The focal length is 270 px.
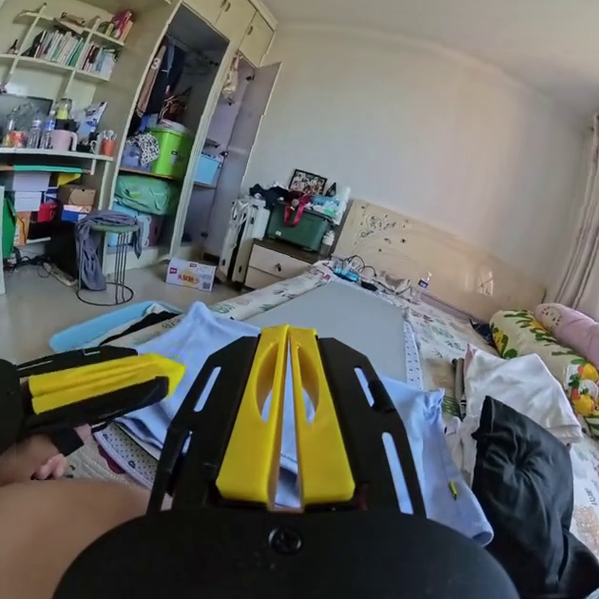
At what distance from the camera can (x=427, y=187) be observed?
2584mm

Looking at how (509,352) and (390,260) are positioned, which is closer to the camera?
(509,352)

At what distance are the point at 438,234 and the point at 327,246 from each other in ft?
3.901

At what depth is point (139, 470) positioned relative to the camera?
266 millimetres

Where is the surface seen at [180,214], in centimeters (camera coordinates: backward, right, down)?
(-259.1, -122.1, -91.0)

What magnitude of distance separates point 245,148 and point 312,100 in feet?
3.228

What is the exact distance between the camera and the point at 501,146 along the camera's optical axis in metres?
2.237

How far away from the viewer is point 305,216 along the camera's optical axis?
2643mm

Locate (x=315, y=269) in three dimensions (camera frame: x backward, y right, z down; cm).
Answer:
(-215.5, 12.5, -24.2)

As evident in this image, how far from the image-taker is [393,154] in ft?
8.625

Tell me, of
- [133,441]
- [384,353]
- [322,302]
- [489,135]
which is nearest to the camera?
[133,441]

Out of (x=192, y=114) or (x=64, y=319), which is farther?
(x=192, y=114)

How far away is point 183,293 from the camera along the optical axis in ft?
7.700

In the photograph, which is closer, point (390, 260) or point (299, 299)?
point (299, 299)

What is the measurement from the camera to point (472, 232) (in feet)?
8.228

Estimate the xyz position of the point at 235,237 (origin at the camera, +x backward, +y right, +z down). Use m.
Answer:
(-2.683, -0.647, -0.644)

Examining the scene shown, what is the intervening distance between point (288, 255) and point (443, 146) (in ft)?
6.771

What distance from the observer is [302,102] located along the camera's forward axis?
9.086 feet

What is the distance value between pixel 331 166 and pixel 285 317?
2507mm

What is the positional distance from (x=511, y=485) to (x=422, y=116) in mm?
3312

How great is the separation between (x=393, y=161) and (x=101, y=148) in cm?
280.8

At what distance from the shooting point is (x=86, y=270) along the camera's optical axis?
67.60 inches

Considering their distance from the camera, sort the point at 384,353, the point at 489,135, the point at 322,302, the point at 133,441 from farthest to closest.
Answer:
the point at 489,135
the point at 322,302
the point at 384,353
the point at 133,441
